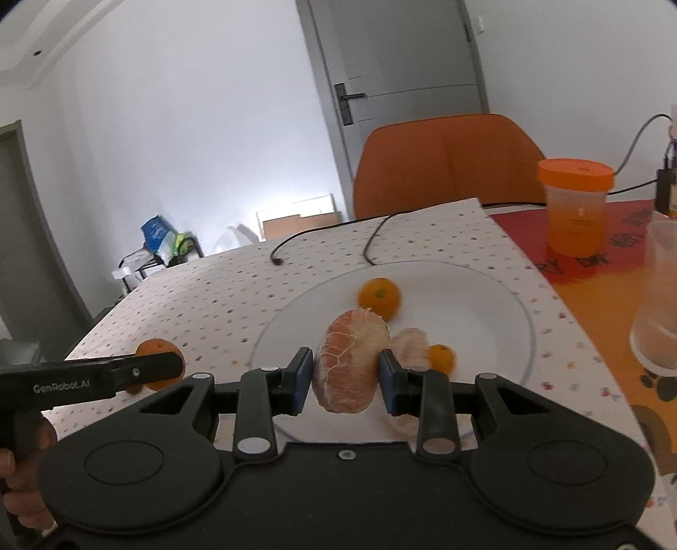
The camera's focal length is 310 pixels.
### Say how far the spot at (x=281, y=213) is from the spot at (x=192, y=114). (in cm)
Approximately 82.2 centimetres.

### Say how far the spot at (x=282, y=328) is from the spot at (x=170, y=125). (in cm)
Approximately 188.9 centimetres.

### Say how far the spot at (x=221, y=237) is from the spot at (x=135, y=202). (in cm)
Approximately 81.8 centimetres.

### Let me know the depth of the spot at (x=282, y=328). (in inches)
Approximately 10.3 inches.

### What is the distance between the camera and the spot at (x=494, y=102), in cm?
Approximately 128.3 centimetres.

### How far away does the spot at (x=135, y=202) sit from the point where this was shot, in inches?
Approximately 69.2 inches.

